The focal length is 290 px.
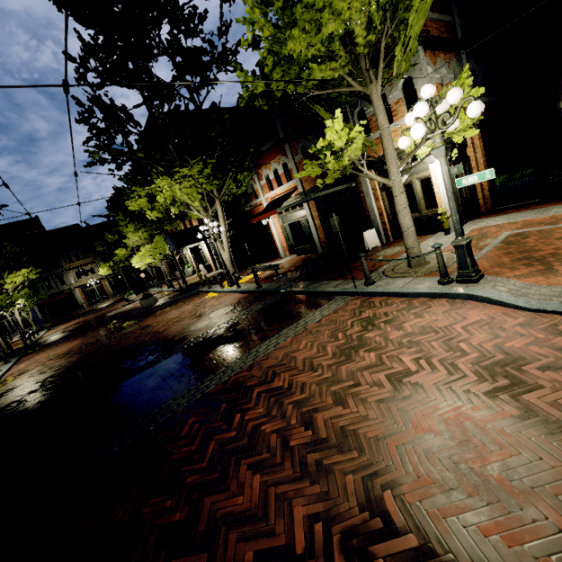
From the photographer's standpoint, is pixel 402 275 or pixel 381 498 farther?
pixel 402 275

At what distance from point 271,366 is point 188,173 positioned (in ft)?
31.0

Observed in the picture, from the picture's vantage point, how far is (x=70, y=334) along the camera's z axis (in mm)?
20088

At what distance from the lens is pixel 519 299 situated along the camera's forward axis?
453cm

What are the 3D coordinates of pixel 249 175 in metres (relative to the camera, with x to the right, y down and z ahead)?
(-1.57, -5.26, 14.35)

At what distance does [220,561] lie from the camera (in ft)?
7.88

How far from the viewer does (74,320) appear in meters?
29.5

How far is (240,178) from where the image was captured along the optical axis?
1465 cm

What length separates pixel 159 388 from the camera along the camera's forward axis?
6136 mm

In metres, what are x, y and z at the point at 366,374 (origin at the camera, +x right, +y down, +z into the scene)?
(1.23, 1.35, 4.16)

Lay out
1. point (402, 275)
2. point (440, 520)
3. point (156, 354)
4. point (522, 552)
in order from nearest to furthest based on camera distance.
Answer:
point (522, 552) → point (440, 520) → point (402, 275) → point (156, 354)

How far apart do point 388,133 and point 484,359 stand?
5823mm

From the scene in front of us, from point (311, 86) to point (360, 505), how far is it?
7.97 meters

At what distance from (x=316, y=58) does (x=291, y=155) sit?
8478 millimetres

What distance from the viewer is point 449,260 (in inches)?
287

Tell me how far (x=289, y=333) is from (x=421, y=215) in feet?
25.1

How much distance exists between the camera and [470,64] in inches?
434

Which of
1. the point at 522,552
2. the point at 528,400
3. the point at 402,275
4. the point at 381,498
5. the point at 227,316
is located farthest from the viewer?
the point at 227,316

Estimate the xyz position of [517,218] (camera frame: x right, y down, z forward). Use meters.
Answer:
(7.27, -1.91, 8.85)

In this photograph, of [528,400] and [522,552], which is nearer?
[522,552]

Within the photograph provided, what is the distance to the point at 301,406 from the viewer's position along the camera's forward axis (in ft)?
13.0

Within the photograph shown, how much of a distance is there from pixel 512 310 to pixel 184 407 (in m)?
5.56

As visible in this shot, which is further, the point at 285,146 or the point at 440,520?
the point at 285,146
